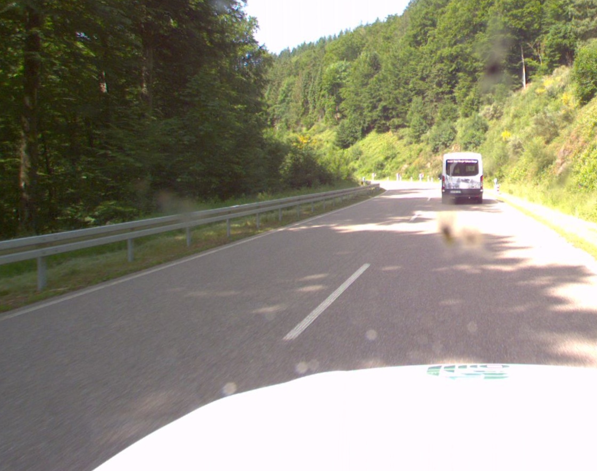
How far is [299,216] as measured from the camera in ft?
64.8

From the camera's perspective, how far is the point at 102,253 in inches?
516

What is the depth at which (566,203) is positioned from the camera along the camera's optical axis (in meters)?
20.3

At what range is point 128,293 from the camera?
807cm

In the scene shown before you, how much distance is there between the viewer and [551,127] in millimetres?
33962

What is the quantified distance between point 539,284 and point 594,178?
54.7ft

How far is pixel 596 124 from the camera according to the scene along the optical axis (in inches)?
977

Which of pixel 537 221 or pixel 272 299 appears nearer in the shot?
pixel 272 299

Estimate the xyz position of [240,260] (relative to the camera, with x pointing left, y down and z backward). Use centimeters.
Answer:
(92, 42, -1037)

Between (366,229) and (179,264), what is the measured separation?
5.56m

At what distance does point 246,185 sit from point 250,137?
2.69 metres

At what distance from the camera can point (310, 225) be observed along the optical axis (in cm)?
1647

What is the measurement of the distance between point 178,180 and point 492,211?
14047 mm

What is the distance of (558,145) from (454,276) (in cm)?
2943

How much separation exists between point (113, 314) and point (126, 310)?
180mm

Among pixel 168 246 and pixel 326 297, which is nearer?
pixel 326 297

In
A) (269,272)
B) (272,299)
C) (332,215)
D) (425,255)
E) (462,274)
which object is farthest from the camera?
(332,215)

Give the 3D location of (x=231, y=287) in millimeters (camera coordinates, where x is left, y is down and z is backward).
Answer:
(807, 680, -7912)

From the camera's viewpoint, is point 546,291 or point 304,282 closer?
point 546,291

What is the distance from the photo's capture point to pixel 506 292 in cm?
615

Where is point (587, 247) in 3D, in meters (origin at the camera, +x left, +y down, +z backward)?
(-5.57, 0.33, -9.12)

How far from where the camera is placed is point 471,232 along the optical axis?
12.4 metres

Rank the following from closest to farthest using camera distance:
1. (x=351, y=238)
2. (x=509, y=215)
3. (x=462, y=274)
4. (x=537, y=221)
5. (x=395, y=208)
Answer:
1. (x=462, y=274)
2. (x=351, y=238)
3. (x=537, y=221)
4. (x=509, y=215)
5. (x=395, y=208)
